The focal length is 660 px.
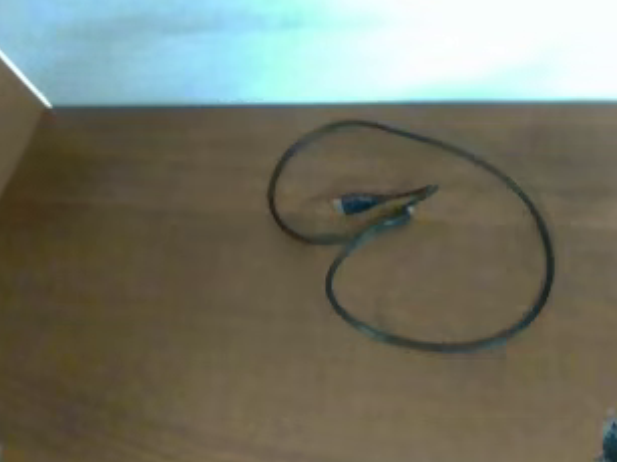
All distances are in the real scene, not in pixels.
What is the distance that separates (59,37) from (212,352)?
0.416 metres

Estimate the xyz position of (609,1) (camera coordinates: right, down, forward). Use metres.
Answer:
(0.263, -0.201, 0.554)

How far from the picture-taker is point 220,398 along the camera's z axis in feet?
2.022

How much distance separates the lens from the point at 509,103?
0.688 meters

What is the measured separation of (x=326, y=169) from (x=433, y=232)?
0.467 feet

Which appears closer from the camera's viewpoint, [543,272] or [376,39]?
[543,272]

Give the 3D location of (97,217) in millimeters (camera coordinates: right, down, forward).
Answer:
(-248, -16, 770)

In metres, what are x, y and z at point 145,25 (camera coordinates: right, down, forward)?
(-0.178, -0.227, 0.709)

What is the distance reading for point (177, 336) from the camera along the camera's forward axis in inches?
26.04

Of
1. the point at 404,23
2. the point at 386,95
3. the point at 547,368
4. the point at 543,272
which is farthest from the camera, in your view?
the point at 386,95

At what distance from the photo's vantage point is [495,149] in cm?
66.5

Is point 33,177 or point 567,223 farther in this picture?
point 33,177

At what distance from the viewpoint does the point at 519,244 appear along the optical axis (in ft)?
1.995

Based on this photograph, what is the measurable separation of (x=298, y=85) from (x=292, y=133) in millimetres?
56

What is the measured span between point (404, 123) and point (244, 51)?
0.194 metres

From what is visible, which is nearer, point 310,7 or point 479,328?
point 479,328

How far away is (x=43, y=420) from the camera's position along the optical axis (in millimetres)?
656

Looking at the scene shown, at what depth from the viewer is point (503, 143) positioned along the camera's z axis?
0.667 metres

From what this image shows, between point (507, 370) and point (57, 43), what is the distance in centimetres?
62.0

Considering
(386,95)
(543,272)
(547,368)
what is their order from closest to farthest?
(547,368) < (543,272) < (386,95)

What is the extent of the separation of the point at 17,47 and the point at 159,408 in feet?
1.584

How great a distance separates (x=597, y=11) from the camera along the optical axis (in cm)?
56.6

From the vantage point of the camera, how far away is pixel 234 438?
0.594 metres
